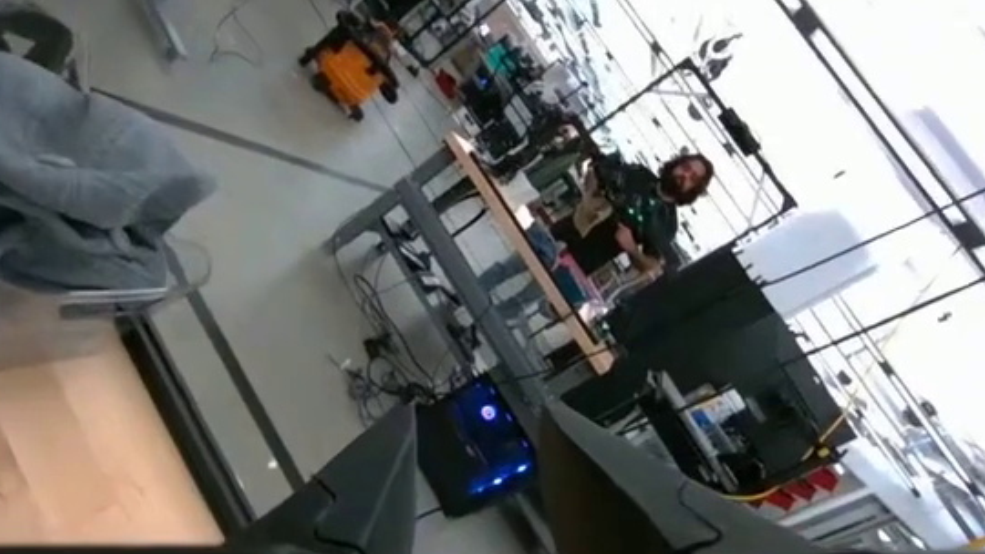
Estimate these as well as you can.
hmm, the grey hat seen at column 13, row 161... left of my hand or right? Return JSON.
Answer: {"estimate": "left"}
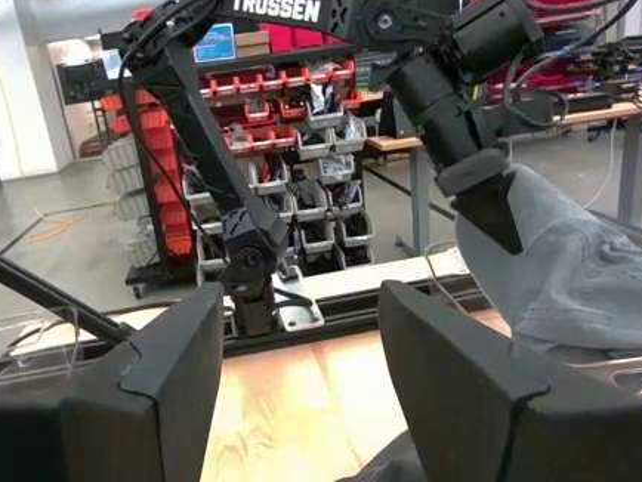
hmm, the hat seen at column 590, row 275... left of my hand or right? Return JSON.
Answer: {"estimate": "right"}
